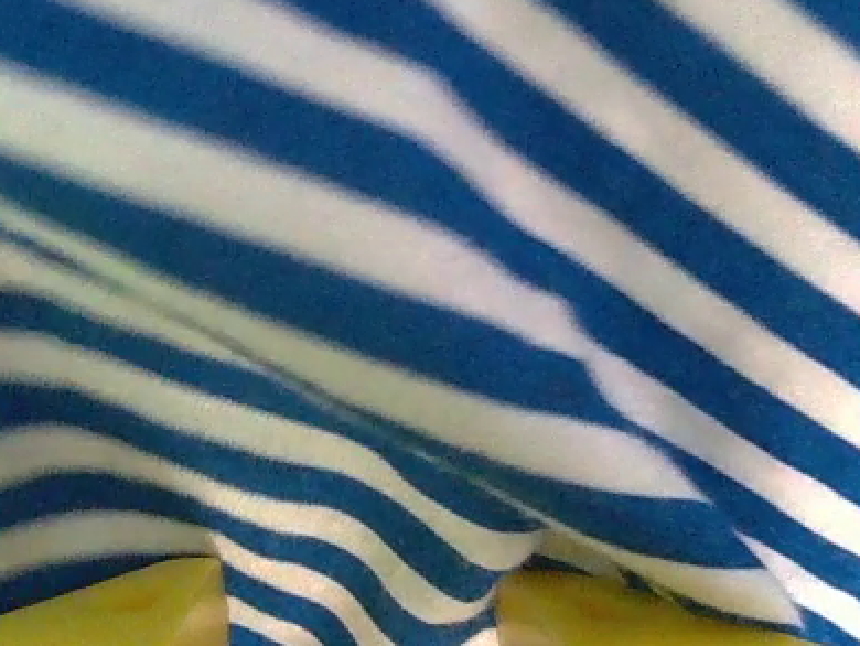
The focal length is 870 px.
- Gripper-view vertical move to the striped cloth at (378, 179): Up.
